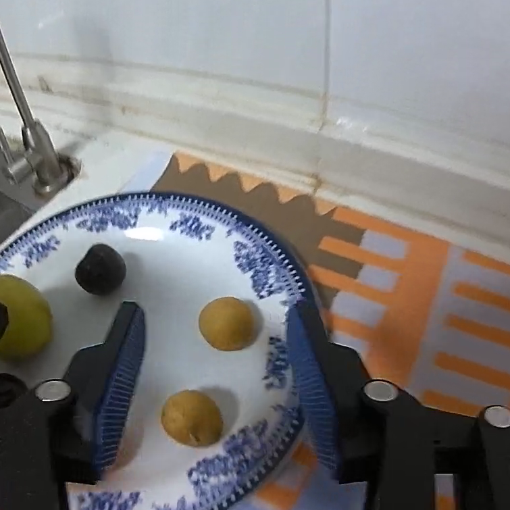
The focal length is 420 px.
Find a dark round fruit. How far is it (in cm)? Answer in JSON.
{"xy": [102, 270], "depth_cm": 23.1}
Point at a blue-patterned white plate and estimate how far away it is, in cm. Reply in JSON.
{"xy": [188, 252], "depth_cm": 25.4}
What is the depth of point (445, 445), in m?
0.063
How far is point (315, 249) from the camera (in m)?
0.250
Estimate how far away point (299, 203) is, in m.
0.276
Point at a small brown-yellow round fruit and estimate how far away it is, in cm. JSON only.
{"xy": [192, 419], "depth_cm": 15.9}
